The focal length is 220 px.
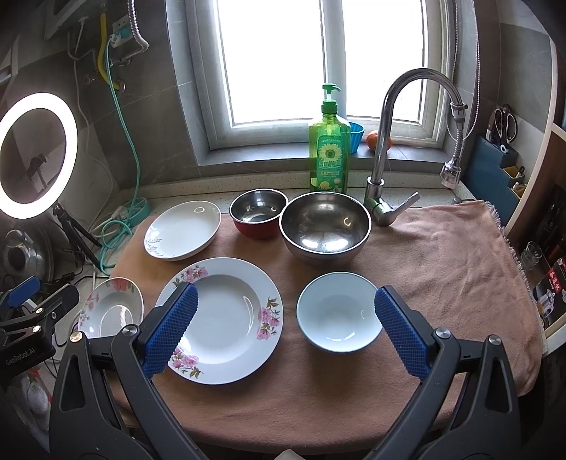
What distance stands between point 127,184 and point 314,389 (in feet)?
2.616

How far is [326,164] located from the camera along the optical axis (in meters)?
0.458

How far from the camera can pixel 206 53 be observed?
45.0cm

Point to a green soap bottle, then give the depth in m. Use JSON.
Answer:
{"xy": [329, 149], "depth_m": 0.432}

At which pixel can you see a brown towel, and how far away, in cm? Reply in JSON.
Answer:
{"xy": [442, 268], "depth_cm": 32.1}

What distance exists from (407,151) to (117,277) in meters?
0.812

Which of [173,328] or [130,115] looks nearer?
[173,328]

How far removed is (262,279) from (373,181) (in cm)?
29.0

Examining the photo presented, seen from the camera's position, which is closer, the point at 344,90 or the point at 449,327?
the point at 449,327

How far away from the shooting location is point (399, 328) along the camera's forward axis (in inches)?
3.15

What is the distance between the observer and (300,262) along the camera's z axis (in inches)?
14.54

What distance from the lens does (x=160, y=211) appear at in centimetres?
58.0

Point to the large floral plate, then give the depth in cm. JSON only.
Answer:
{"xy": [226, 314], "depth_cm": 30.0}

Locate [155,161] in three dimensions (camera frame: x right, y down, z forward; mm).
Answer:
(-394, -190, 560)

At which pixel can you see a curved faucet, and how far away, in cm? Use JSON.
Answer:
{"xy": [382, 138], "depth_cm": 35.0}

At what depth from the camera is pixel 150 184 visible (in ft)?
2.015

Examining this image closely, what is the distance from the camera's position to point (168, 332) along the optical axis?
0.077 meters

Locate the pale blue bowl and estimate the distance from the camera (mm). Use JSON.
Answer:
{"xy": [335, 311], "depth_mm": 281}

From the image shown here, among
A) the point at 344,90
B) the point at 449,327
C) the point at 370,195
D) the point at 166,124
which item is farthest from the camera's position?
the point at 344,90

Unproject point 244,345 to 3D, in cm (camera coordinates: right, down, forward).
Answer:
(-5.5, 16.4, 26.0)

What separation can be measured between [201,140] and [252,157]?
0.175 meters

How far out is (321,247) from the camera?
0.350 meters
